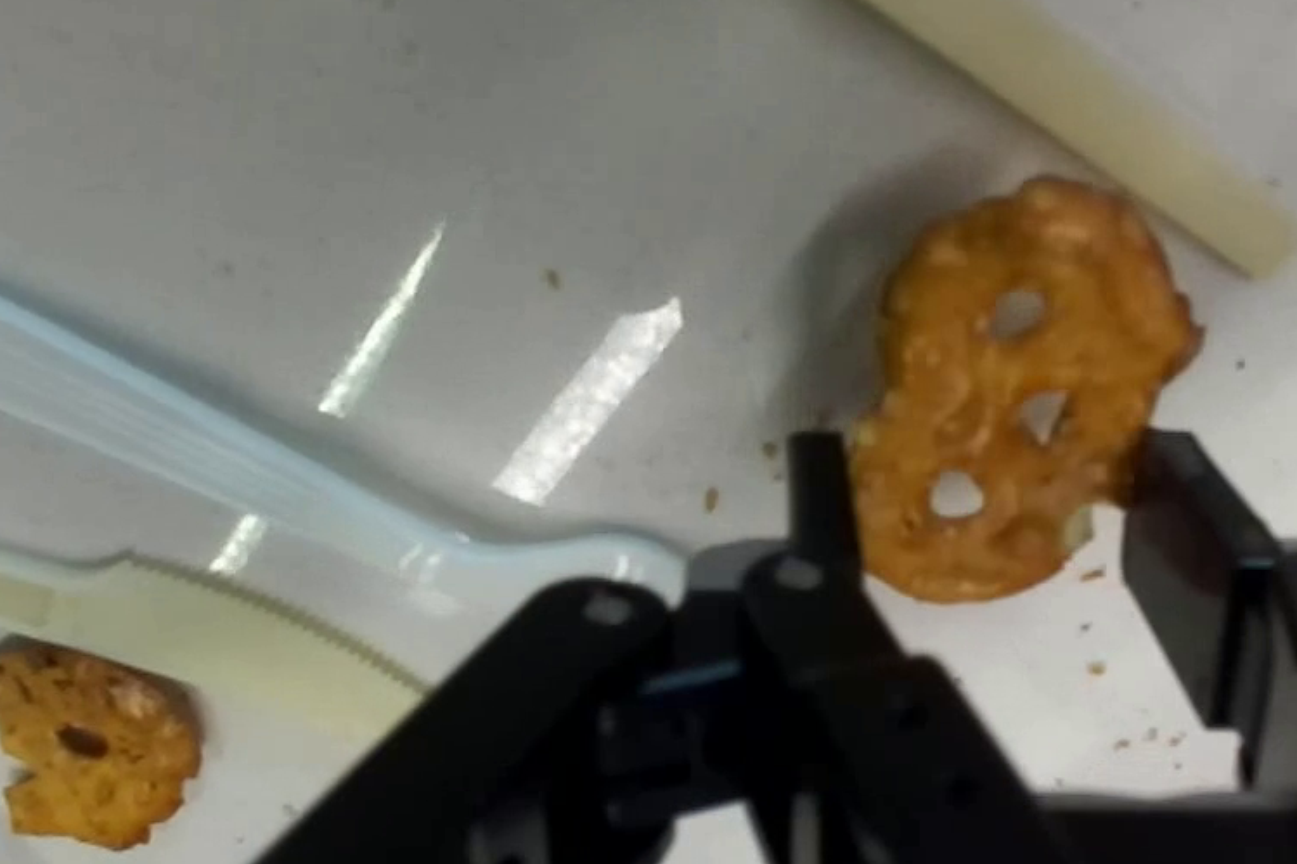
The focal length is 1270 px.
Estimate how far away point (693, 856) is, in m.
0.225
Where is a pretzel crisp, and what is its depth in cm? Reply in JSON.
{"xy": [1050, 245], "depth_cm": 15.1}
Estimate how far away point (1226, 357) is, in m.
0.186
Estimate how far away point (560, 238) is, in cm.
17.1
